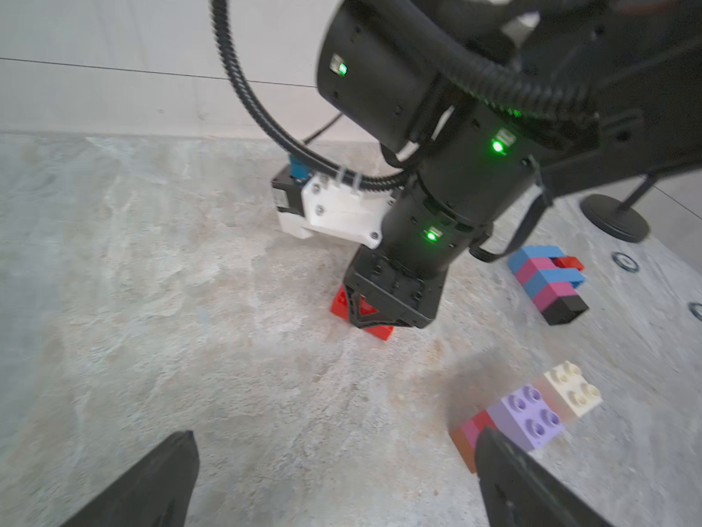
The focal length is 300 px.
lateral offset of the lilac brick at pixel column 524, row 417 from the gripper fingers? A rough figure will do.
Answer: Right by 0.12 metres
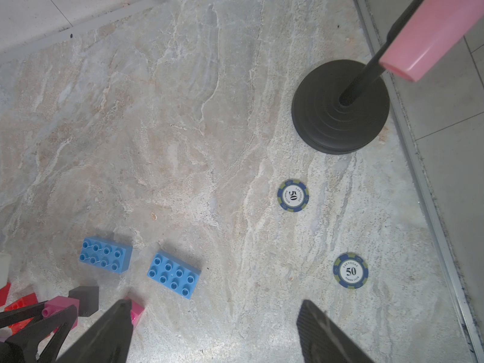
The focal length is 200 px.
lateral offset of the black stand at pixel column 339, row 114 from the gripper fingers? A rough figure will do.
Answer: Right by 0.16 metres
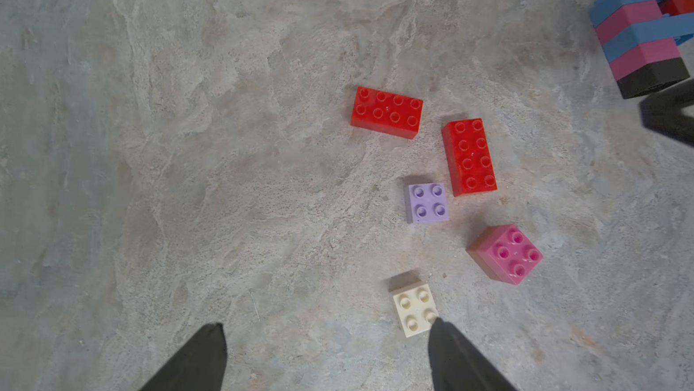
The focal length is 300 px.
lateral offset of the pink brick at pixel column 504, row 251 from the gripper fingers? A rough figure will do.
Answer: Right by 0.14 metres
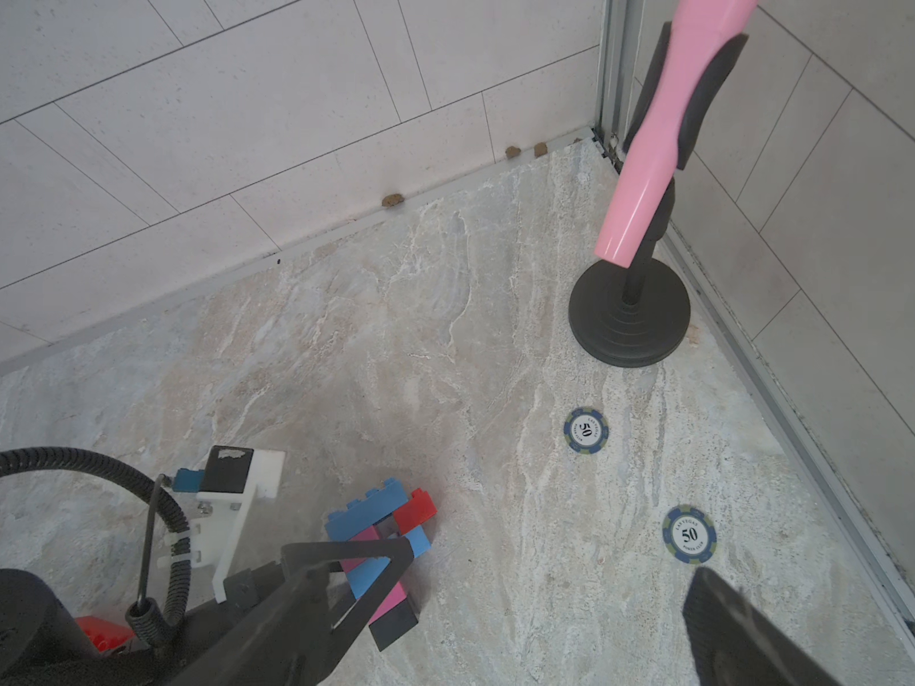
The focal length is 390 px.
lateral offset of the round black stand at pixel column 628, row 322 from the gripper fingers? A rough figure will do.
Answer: Right by 0.12 metres
